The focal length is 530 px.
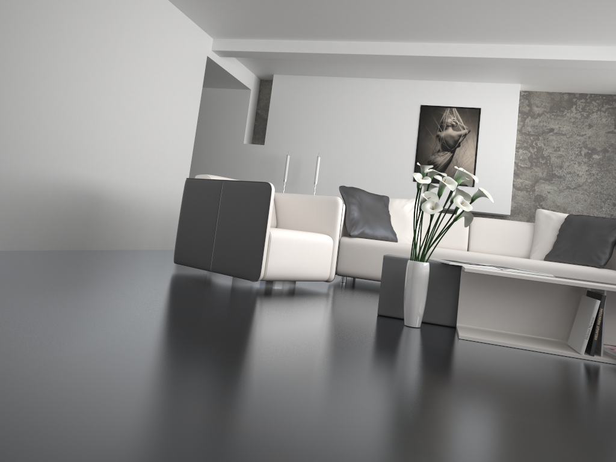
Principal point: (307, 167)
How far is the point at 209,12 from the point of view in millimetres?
5519

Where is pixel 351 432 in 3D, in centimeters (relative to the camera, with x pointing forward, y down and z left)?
(109, 54, -9)

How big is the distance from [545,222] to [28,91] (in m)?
4.24

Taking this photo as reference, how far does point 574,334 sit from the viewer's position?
2407mm

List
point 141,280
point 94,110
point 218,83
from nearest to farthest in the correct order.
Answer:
1. point 141,280
2. point 94,110
3. point 218,83

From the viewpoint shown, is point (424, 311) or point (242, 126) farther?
point (242, 126)

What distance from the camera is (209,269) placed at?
3.49 metres

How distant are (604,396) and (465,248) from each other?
307 cm

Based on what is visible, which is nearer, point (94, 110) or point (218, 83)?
point (94, 110)

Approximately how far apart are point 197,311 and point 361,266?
2.27m

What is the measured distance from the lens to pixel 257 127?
7732 millimetres

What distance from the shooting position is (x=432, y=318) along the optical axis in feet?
8.88

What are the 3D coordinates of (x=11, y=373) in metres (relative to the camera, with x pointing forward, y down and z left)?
(1.18, 0.46, 0.66)

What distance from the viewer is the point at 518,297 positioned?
2.59m

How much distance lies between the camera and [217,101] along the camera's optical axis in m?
7.66

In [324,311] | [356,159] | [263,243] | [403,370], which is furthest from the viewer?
[356,159]

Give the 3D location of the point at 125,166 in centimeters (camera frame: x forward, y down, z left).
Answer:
(488, -1, 168)

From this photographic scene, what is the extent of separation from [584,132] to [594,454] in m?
6.19

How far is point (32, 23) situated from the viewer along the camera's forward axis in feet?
12.2

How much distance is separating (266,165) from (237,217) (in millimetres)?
3943

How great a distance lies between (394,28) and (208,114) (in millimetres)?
3344

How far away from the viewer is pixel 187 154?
5.95 metres

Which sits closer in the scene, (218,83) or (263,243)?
(263,243)
